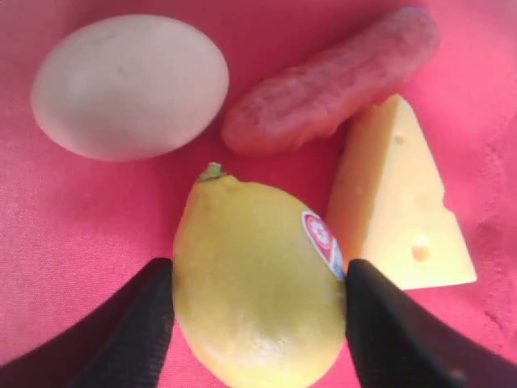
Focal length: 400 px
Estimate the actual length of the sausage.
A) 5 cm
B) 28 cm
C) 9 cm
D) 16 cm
C)
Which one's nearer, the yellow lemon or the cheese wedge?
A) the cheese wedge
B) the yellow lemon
B)
